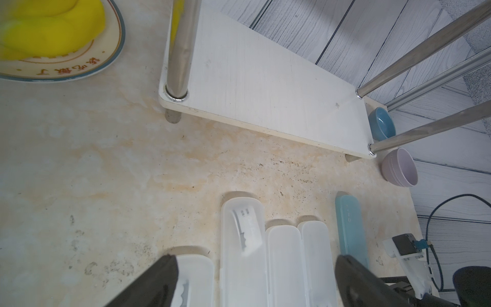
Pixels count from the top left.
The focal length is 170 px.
Fill the blank with right or left so the sentence is correct for the camera view: 'The gripper is not to the ___ of the banana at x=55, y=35.' left
Suppose a robot must pull the banana, not push it, so it lines up with the image centre. Which side of the banana should the gripper hold, left or right? right
